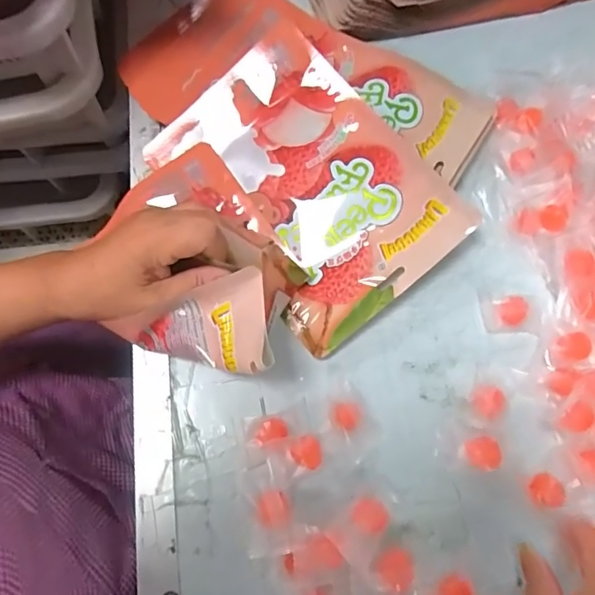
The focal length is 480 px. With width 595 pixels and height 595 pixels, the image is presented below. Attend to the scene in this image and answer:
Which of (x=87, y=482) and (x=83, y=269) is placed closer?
(x=83, y=269)

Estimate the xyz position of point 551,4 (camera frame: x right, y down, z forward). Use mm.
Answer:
(230, -265, 437)

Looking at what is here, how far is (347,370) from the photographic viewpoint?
338mm

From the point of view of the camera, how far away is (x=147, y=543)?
300mm

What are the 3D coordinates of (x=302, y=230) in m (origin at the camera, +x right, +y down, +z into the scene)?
(0.004, -0.051, 0.363)

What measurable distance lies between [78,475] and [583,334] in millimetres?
369

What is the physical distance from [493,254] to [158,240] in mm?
248

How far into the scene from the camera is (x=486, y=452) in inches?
12.26

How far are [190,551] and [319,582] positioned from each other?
83 millimetres

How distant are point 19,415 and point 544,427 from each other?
0.371m

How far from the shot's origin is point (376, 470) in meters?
0.313

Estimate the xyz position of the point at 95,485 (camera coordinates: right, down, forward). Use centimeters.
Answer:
(-14.7, 13.7, 35.2)

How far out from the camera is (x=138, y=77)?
16.06 inches

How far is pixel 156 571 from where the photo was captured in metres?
0.296

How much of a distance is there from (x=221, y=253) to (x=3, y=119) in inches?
8.67

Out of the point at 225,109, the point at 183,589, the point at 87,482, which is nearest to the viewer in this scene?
the point at 183,589

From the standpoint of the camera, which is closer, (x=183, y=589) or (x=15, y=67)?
(x=183, y=589)

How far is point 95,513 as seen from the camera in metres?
0.331

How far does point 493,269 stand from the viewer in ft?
1.211

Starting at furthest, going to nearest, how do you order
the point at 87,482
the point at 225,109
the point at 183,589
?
1. the point at 225,109
2. the point at 87,482
3. the point at 183,589

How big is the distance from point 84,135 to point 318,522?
0.392 m

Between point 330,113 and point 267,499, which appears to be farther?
point 330,113

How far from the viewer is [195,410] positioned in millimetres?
328
